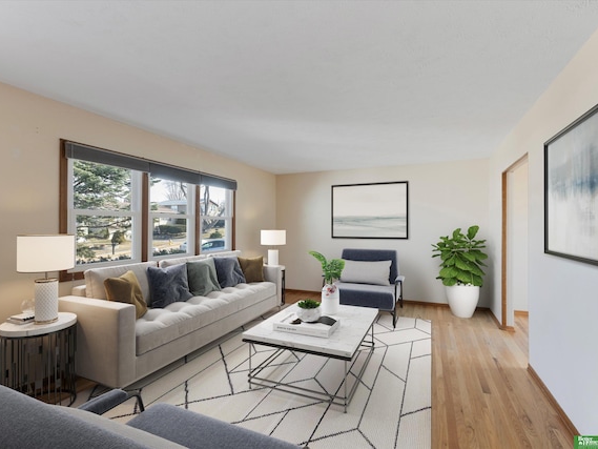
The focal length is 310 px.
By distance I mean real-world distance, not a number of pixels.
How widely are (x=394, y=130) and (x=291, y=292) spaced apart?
3695mm

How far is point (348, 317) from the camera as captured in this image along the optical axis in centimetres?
304

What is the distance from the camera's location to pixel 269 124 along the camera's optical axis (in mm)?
3297

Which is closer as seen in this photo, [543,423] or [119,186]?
[543,423]

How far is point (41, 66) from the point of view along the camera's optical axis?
6.97 ft

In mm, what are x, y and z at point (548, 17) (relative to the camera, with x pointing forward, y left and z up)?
(1675, -1297, 1081)

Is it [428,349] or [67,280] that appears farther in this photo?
[428,349]

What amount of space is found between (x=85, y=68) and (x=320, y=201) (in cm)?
437

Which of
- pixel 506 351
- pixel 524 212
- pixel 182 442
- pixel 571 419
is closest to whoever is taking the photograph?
pixel 182 442

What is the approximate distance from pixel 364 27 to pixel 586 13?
112cm

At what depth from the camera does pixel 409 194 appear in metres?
5.35

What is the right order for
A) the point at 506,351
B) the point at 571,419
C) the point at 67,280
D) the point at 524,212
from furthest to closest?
the point at 524,212 > the point at 506,351 > the point at 67,280 > the point at 571,419

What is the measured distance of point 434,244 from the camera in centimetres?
513

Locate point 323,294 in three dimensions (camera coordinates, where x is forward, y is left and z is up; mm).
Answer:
(3146, -240, -707)

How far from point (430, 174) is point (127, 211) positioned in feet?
14.8

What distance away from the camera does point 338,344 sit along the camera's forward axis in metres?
2.35

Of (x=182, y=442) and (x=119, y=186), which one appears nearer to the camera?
(x=182, y=442)

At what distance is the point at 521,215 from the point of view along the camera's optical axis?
466cm

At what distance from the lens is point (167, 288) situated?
3.19 meters

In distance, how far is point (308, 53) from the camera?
1960mm

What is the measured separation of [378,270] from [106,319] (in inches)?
141

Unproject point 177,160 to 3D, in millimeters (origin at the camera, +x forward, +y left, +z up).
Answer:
(3992, 1584, 833)

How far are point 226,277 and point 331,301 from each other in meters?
1.59
